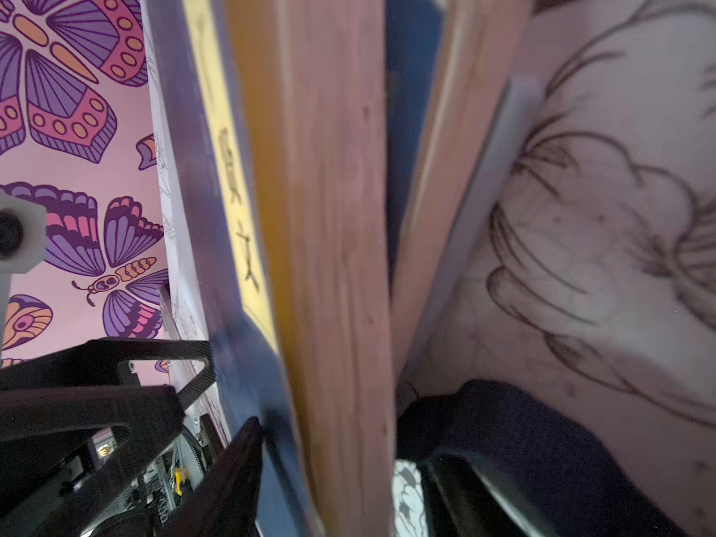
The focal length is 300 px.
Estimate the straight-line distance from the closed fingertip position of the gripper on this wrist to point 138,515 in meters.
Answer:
0.345

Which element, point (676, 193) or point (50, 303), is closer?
point (676, 193)

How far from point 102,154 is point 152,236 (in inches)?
4.78

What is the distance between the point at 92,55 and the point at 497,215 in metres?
0.409

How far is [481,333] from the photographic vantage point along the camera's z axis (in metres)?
0.081

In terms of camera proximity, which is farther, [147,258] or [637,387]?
[147,258]

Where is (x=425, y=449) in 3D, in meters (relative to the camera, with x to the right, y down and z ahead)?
(0.017, 0.044, 0.080)

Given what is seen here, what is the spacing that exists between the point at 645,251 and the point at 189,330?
1.343 ft

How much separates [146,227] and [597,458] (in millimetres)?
501

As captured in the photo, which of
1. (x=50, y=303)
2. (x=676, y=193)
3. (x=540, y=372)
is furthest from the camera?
(x=50, y=303)

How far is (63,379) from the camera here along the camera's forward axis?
14.3cm

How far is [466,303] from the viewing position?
0.082m

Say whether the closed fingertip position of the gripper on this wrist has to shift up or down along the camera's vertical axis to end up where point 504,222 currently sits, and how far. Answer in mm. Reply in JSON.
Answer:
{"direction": "up", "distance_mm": 59}

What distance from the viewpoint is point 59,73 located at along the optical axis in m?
0.273

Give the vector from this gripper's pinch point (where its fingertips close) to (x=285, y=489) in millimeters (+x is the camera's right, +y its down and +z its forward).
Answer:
(-15, 8, -12)

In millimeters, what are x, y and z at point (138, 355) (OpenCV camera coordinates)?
(-123, 45, 161)

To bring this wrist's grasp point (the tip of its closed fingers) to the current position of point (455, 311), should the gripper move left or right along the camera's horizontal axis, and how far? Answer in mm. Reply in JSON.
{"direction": "right", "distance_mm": 32}

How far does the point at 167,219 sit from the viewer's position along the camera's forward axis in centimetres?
32.7

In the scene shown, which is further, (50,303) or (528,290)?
(50,303)

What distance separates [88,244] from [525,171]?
496 millimetres

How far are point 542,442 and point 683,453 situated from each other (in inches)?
0.84

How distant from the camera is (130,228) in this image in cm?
39.6

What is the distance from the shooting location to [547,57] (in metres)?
0.059

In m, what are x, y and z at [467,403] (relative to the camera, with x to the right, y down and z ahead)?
(0.028, 0.032, 0.080)

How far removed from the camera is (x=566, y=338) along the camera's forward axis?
0.067 meters

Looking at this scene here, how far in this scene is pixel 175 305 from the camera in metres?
0.398

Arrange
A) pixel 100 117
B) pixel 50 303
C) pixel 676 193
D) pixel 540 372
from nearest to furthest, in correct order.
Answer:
pixel 676 193
pixel 540 372
pixel 100 117
pixel 50 303
